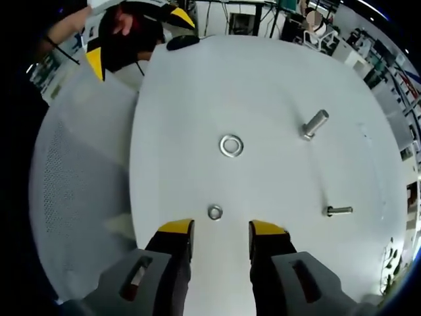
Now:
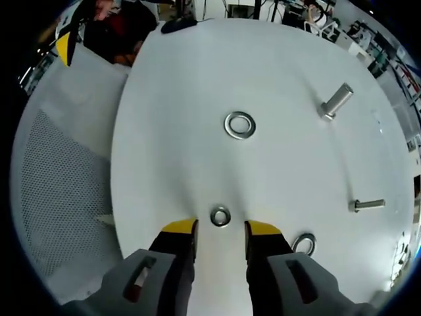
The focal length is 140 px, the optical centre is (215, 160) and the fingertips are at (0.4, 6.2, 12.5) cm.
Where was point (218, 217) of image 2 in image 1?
[213, 212]
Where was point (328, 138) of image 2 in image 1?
[305, 155]
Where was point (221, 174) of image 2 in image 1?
[216, 183]
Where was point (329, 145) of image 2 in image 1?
[305, 161]
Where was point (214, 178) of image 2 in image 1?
[211, 185]
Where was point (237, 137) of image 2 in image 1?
[229, 155]
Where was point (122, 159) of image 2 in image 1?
[139, 169]
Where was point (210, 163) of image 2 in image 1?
[208, 175]
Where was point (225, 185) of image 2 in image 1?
[219, 192]
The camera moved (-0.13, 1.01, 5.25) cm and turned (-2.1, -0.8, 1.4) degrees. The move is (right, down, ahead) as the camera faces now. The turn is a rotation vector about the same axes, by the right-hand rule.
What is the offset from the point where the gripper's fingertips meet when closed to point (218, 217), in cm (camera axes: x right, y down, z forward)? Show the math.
In image 1: (213, 212)
Lens distortion: too large to triangulate
Depth by eye ≈ 12.2 cm
Right of the camera ≈ 0.3 cm
Down from the camera ≈ 5.2 cm
From the fingertips = (right, down, depth) - fingertips = (0.3, 5.2, 12.2) - (0.4, 6.2, 12.5) = (-0.1, -1.0, -0.3) cm
If I closed now, would that point be between the fingertips? yes
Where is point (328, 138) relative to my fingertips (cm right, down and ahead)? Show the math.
In image 1: (305, 155)
Lens distortion: too large to triangulate
Depth by eye ≈ 14.4 cm
Right of the camera ≈ 15.5 cm
Down from the camera ≈ -3.1 cm
From the fingertips = (right, down, depth) - fingertips = (15.5, -3.1, 14.4) - (0.4, 6.2, 12.5) = (15.1, -9.3, 1.9) cm
If I closed now, would that point be between the fingertips? no
